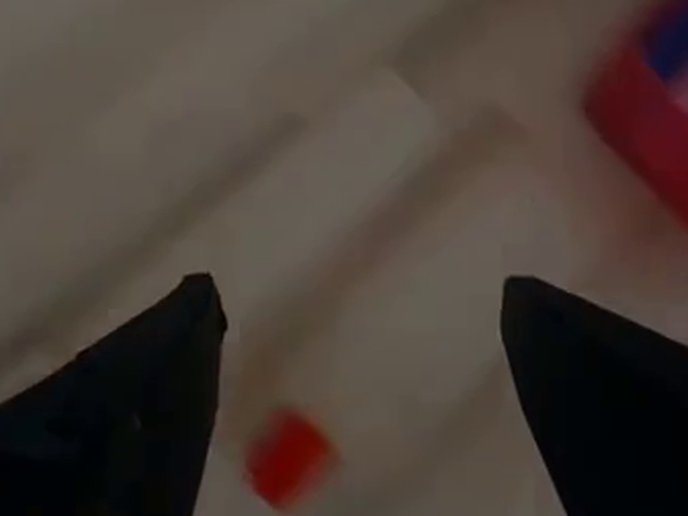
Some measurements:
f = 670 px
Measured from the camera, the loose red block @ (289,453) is 27.3cm away.
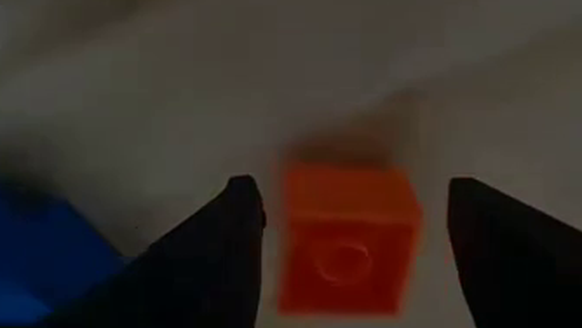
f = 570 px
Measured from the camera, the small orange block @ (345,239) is 12.6cm away.
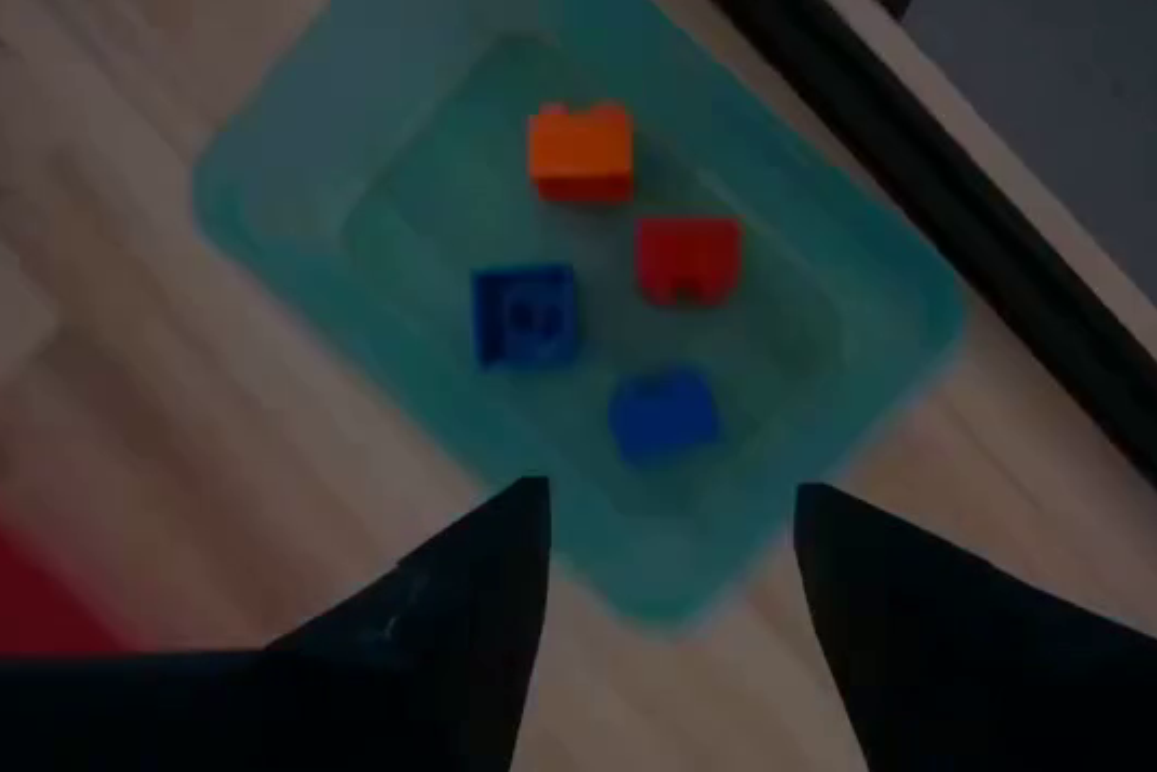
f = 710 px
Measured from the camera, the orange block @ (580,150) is 21.8cm away.
